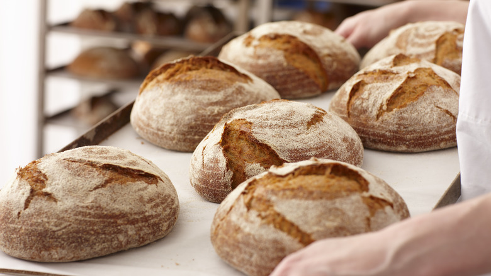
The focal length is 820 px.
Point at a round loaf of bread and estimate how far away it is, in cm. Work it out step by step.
Pixel: (267, 143)
Edge pixels: (191, 164), (348, 125)
Size in pixels = sqrt((348 - 191)^2 + (164 - 125)^2) = 162 px
Real size: about 20.5 cm
Distance from the camera = focal length * real size / size in pixels = 820 * 20.5 / 162 = 103.8 cm
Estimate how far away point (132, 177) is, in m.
0.938
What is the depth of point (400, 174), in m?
1.106
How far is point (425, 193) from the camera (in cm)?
103.8
